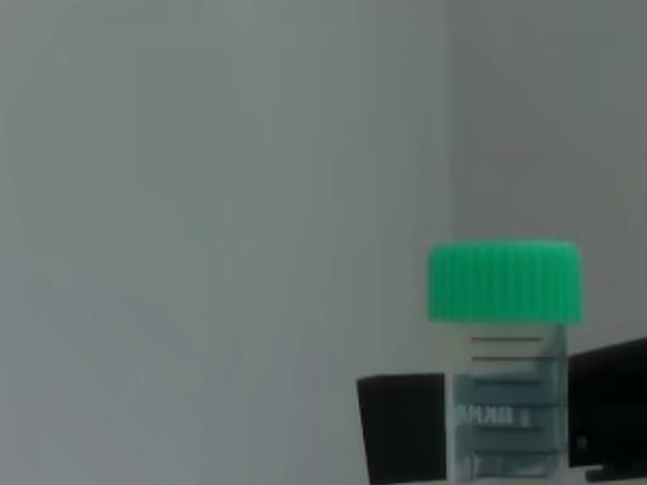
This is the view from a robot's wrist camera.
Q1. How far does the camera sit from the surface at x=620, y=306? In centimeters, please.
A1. 108.7 cm

